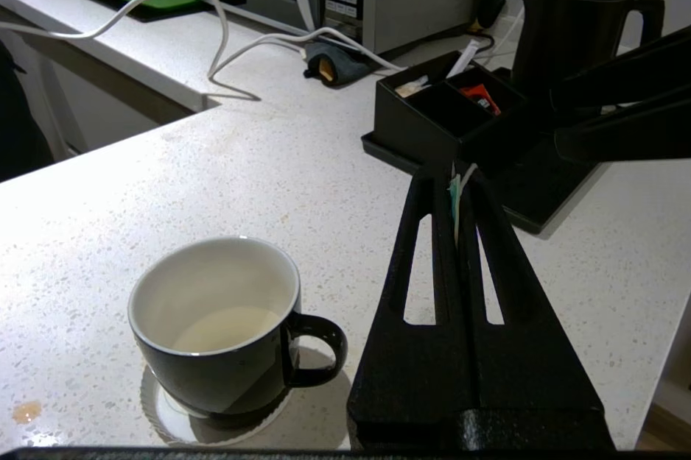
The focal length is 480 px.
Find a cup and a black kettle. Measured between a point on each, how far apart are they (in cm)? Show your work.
Cup: at (218, 322), depth ≈ 31.4 cm
Black kettle: at (578, 6), depth ≈ 55.1 cm
Gap in the image plane ≈ 43.8 cm
Depth gap = 55.1 - 31.4 = 23.7 cm
Total distance = √(gap in the image plane² + depth gap²) = √(43.8² + 23.7²) = 49.8 cm
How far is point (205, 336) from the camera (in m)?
0.309
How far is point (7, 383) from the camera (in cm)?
30.8
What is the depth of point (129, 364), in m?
0.328
